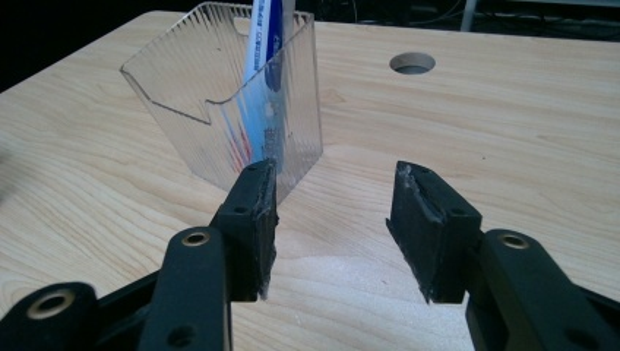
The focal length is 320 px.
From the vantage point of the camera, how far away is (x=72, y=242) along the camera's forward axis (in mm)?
257

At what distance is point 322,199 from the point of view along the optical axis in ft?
0.81

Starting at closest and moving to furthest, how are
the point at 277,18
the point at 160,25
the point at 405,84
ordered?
the point at 277,18 < the point at 405,84 < the point at 160,25

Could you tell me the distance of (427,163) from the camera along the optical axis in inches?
10.05

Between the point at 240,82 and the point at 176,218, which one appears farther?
the point at 240,82

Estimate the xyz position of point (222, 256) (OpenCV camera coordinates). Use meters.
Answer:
(-0.017, 0.017, 0.064)

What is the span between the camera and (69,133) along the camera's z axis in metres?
0.37

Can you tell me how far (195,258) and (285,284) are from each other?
152mm

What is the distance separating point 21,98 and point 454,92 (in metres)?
0.57

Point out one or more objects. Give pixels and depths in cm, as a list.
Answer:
- holder (190, 94): 26.6 cm
- tube (266, 28): 17.3 cm

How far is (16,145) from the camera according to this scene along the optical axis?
369 mm

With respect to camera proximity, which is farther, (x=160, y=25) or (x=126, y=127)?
(x=160, y=25)

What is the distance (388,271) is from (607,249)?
5.13 inches

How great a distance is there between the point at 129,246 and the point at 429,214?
242mm

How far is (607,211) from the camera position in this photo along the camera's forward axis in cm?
20.6

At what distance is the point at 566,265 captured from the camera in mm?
187

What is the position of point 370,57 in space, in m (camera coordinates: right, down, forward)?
(0.073, -0.140, 0.377)

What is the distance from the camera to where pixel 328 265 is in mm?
210
